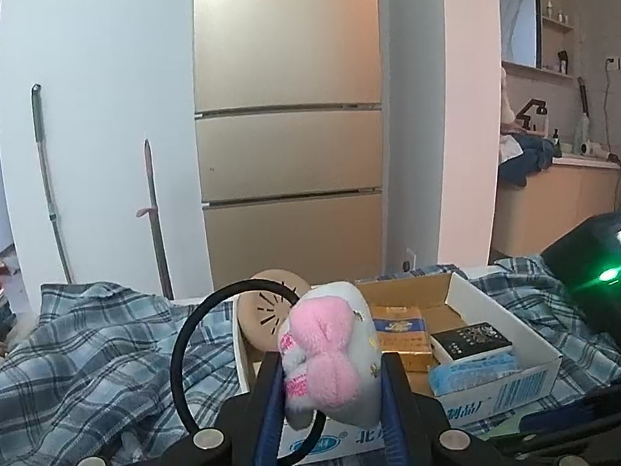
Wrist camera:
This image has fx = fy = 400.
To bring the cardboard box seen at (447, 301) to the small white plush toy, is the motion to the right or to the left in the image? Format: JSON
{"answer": "left"}
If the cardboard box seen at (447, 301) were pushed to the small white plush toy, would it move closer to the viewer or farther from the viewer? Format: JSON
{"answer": "closer"}
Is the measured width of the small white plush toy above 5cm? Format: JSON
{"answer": false}
